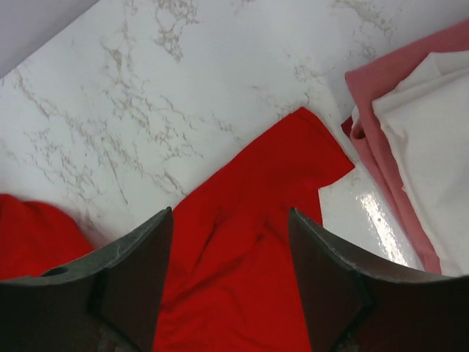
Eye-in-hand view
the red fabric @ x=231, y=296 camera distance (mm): 330
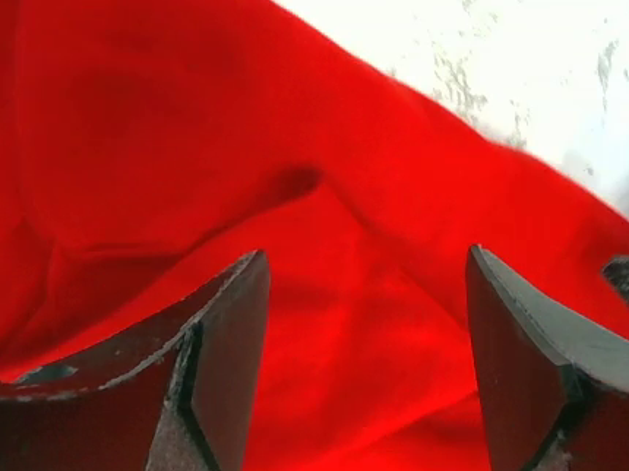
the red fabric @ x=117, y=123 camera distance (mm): 184
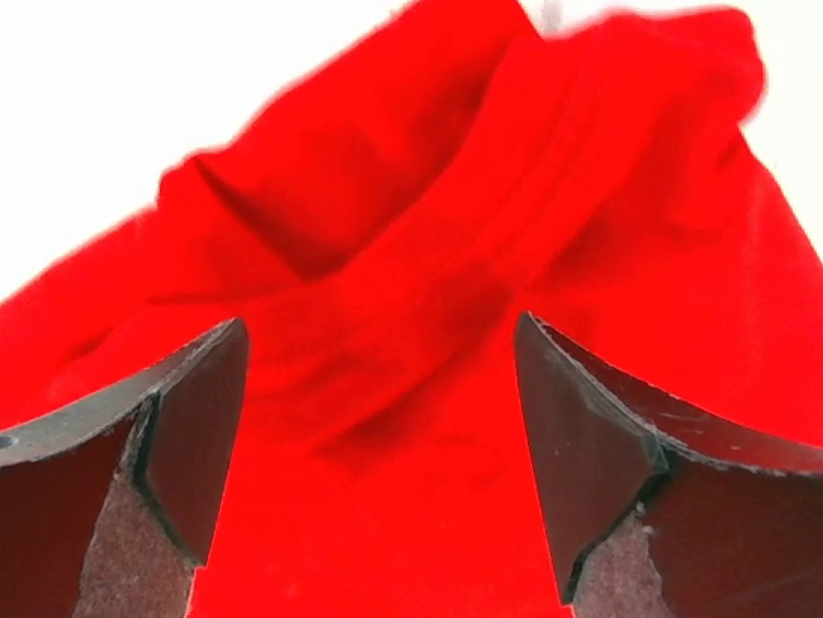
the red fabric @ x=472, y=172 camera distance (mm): 154
